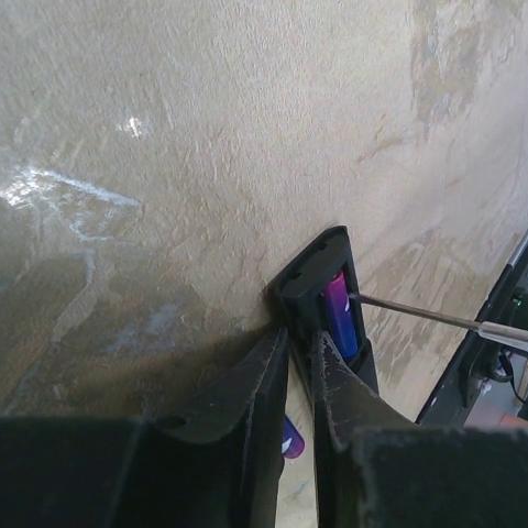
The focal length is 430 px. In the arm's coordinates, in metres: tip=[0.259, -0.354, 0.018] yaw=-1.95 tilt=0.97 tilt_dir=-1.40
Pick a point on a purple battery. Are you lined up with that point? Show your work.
Purple battery: at (336, 297)
Where the gripper would land if lowered straight down: (299, 338)
Gap right in the picture ≈ 0.017 m
Gap up in the picture ≈ 0.010 m
Picture right, in the arm's axes = (cos(yaw), sin(yaw)) = (cos(-1.95), sin(-1.95)) = (-0.370, -0.929)
Picture up, in the arm's axes = (-sin(yaw), cos(yaw)) = (0.929, -0.370)
Move = gap right × picture right + gap up × picture up = 0.017 × (-0.370, -0.929) + 0.010 × (0.929, -0.370) = (0.003, -0.019) m
Goal = tip + move = (0.259, -0.354) + (0.003, -0.019) = (0.262, -0.373) m
Distance to move = √(0.003² + (-0.019)²) = 0.019 m
Lined up (within 0.02 m)? 0.019 < 0.02, so yes
